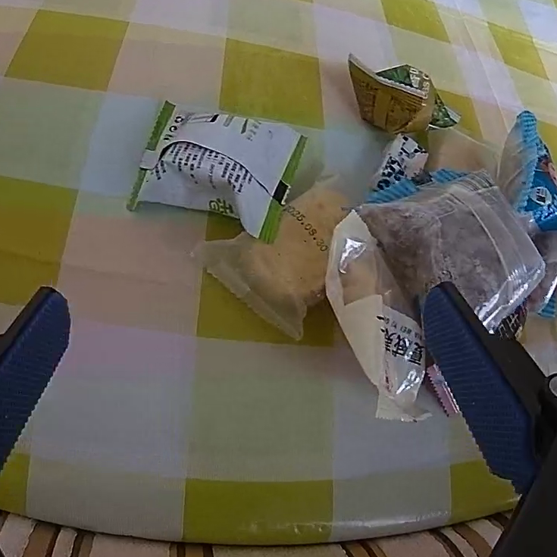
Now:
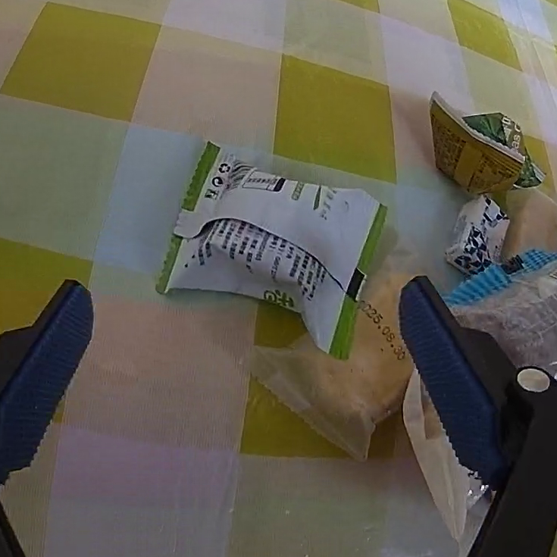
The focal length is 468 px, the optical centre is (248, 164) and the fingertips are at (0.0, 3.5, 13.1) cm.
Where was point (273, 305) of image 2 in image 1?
[218, 214]
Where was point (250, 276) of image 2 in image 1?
[196, 187]
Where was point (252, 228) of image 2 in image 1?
[194, 146]
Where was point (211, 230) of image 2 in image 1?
[165, 153]
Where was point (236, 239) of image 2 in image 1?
[182, 155]
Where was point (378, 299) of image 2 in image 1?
[303, 206]
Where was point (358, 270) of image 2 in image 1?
[283, 182]
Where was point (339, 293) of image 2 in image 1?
[265, 196]
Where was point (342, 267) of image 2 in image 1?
[267, 177]
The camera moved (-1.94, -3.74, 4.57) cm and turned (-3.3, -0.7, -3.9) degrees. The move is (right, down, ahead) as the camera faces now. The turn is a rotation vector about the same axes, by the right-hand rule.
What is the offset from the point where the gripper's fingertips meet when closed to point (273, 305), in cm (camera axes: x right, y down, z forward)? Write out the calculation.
Match in image 1: (218, 214)
Lens distortion: small
Corrected for the turn = (218, 214) rotated by (3.3, 0.7, 3.9) degrees = (221, 185)
Parallax in y = 185 - 305 = -120 px
Pixels from centre = 185 - 164 = 21 px
Depth = (focal length · move down - pixels from centre · move ahead) / parallax = (468 · (-3.74) - 21 · 4.57) / (-120) = (-1750.32 - 95.97) / (-120) = -1846.29 / (-120) = 15.4 cm
Right of the camera ≈ 0.8 cm
Down from the camera ≈ 4.8 cm
Offset = (right, down, depth) - fingertips = (0.8, 4.8, 15.4) - (0.0, 3.5, 13.1) = (0.8, 1.3, 2.3) cm
Is that point where the fingertips would close? no
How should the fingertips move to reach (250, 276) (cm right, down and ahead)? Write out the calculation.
Match in image 1: (196, 187)
Lens distortion: small
Corrected for the turn = (196, 187) rotated by (3.3, 0.7, 3.9) degrees = (201, 157)
Parallax in y = 157 - 276 = -119 px
Pixels from centre = 157 - 164 = -7 px
Depth = (focal length · move down - pixels from centre · move ahead) / parallax = (468 · (-3.74) - (-7) · 4.57) / (-119) = (-1750.32 - (-31.99)) / (-119) = -1718.33 / (-119) = 14.4 cm
Right of the camera = (x - centre x) · depth / focal length = (250 - 248) · 14.4 / 468 = 0.1 cm
Down from the camera = (y - centre y) · depth / focal length = (276 - 164) · 14.4 / 468 = 3.4 cm
Offset = (right, down, depth) - fingertips = (0.1, 3.4, 14.4) - (0.0, 3.5, 13.1) = (0.1, -0.1, 1.3) cm
Is that point where the fingertips would close? maybe
